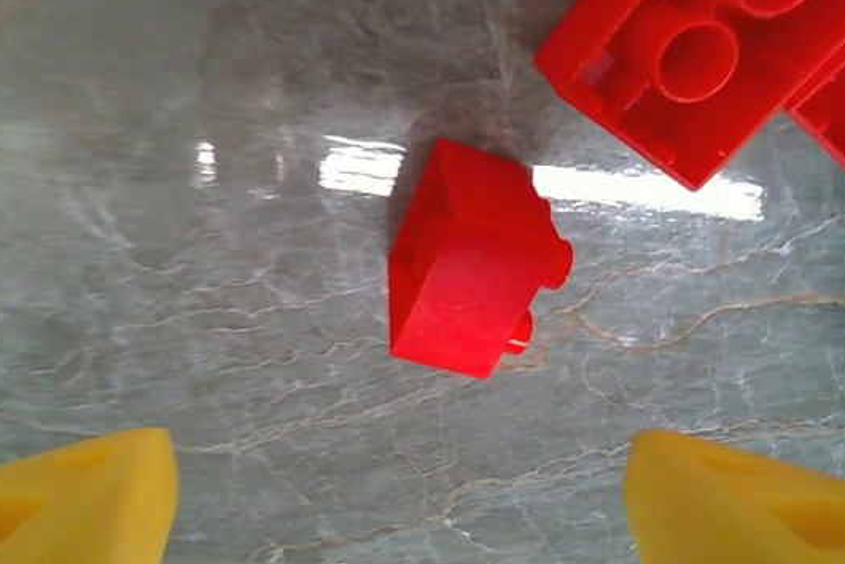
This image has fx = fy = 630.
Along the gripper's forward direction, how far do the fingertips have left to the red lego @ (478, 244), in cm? 2.1 centimetres
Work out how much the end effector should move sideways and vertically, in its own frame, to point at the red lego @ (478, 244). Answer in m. 0.013 metres right, 0.025 metres up
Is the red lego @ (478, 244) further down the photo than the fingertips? no
